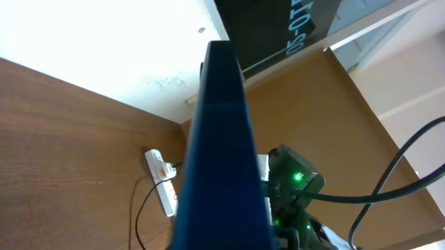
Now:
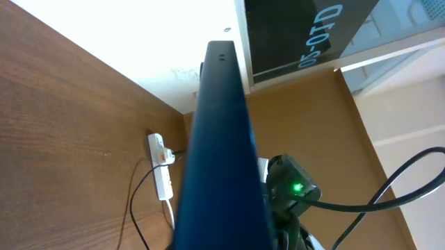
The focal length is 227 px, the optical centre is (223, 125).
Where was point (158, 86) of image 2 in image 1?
[146, 100]
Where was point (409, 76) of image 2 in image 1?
[404, 40]
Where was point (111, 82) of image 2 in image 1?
[95, 106]
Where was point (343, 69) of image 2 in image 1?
[332, 47]
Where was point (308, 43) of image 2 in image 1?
[290, 28]
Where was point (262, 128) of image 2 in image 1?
[262, 122]
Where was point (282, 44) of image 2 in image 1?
[264, 33]
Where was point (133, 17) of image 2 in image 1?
[99, 36]
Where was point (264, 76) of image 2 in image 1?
[253, 70]
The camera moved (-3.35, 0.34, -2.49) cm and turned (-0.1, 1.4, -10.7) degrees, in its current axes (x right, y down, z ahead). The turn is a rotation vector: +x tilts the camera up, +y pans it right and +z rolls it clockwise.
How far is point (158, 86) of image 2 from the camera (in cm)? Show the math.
In image 1: (146, 100)
Lens distortion: small
With the camera's turn undone = (146, 100) rotated by (0.1, -1.4, 10.7) degrees = (146, 85)
Disparity in x = 146 - 158 = -12 px
Pixels from centre = 146 - 223 = -77 px
Depth = (focal length * move right - pixels from centre * move ahead) / disparity = (227 * (-3.35) - (-77) * (-2.49)) / (-12) = (-760.45 - 191.73) / (-12) = -952.18 / (-12) = 79.3 cm
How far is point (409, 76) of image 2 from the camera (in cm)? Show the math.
In image 1: (404, 40)
Lens distortion: small
With the camera's turn undone = (404, 40) rotated by (0.1, -1.4, 10.7) degrees = (408, 75)
Disparity in x = 408 - 409 = -1 px, too small to triangulate
Depth by eye: about 167.6 cm
